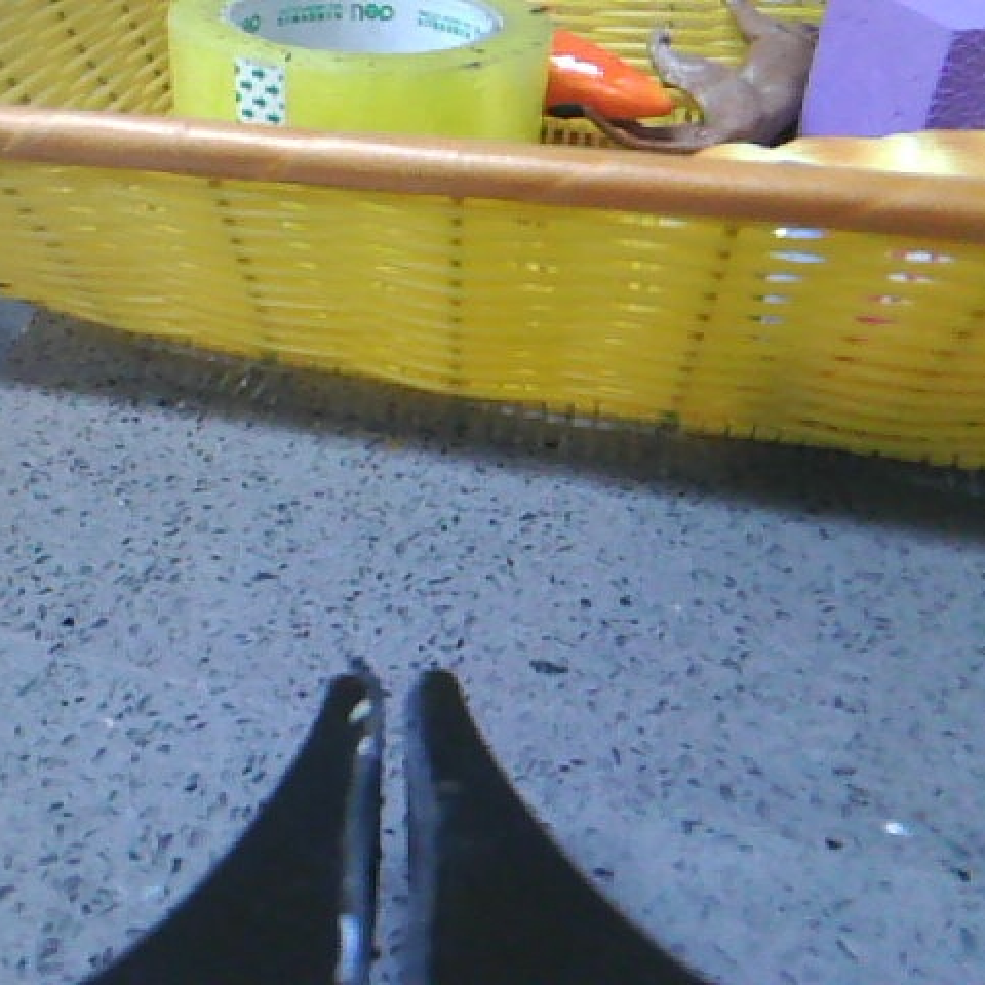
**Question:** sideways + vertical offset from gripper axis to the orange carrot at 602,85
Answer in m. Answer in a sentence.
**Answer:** In the gripper frame, pointing the fingers straight at the orange carrot at 602,85 calls for a shift of 0.076 metres to the right and 0.073 metres up.

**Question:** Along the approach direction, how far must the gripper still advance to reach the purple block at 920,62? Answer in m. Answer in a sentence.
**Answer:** The fingertips would draw level with the purple block at 920,62 after a forward move of 0.198 metres.

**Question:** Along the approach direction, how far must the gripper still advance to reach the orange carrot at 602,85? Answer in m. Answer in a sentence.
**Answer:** The fingertips would draw level with the orange carrot at 602,85 after a forward move of 0.261 metres.

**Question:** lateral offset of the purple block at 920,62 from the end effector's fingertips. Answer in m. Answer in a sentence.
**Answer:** The arm's lateral step to align the jaws with the purple block at 920,62 is 0.149 metres to the right.

